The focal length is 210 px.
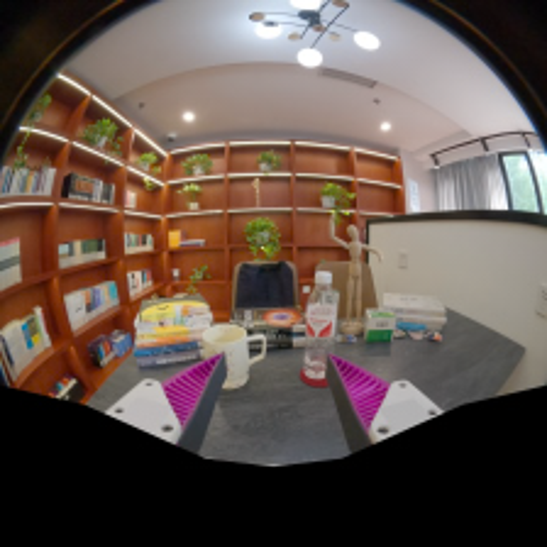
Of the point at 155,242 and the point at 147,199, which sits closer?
the point at 147,199

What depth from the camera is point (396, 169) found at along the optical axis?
244.8 centimetres

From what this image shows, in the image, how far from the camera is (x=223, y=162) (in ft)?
7.819

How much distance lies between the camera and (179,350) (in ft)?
1.522

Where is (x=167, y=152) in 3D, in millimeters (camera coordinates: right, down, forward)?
(-1390, -1557, 2182)

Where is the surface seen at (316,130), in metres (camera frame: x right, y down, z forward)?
(0.513, -1.753, 2.172)

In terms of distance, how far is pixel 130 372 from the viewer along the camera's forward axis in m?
0.374

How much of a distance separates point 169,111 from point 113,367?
8.243 feet

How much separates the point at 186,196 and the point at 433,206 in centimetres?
357.6

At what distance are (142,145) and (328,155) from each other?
7.739ft

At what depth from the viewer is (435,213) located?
0.748 m

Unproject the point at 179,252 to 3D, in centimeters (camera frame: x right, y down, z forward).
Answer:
(-124.9, -26.4, 261.1)

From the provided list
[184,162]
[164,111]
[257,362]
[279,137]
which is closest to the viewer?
[257,362]

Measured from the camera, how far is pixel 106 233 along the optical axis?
1.510 metres

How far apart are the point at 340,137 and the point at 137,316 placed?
288.6 centimetres

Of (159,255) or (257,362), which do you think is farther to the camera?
(159,255)

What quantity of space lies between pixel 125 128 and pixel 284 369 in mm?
2470

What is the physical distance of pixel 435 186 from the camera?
95.04 inches

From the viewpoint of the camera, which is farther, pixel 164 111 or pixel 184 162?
pixel 184 162

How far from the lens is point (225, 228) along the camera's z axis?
2436 mm

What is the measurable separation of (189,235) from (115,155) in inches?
58.15

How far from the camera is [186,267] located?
8.693 feet

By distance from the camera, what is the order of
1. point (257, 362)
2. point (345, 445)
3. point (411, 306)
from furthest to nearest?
point (411, 306)
point (257, 362)
point (345, 445)
